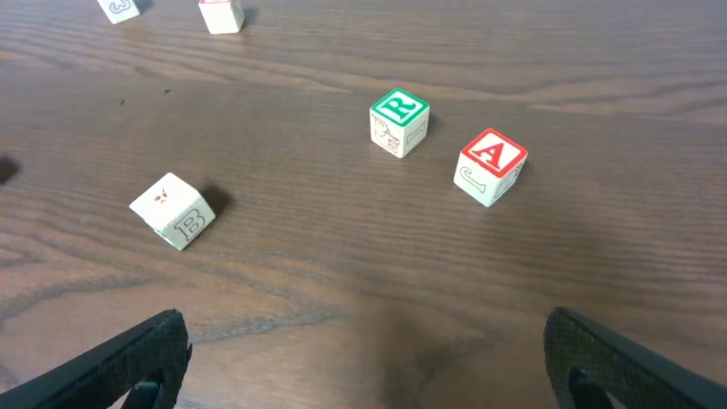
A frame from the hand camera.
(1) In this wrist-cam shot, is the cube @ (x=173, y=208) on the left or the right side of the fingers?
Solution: left
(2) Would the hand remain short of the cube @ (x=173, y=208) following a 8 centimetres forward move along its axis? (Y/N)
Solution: Y
